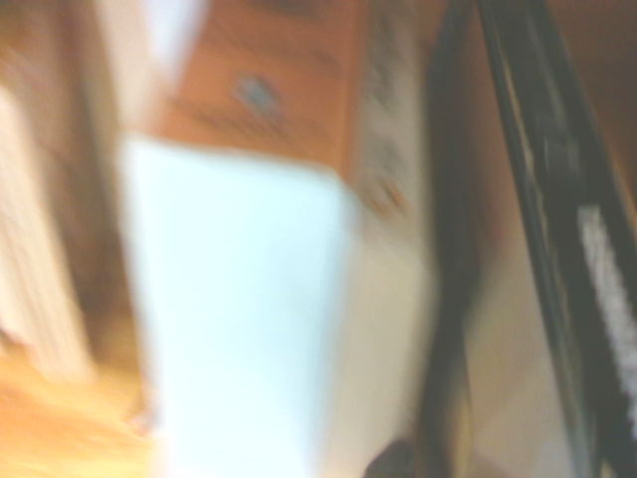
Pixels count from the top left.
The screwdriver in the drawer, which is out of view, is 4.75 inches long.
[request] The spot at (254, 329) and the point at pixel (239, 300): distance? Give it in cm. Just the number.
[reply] 0.8
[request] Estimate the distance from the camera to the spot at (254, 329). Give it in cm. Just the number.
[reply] 11.7
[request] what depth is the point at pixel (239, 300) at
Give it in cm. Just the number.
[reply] 11.3
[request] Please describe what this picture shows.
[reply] A very blurry close-up of a box-like object with an orange-brown top part and a pale bluish-white lower part, with a long black object to its right and a wooden-coloured surface at the lower left.
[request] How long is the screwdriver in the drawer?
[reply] 4.75 inches
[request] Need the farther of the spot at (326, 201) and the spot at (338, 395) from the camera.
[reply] spot at (338, 395)
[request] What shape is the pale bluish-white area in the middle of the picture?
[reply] Roughly rectangular
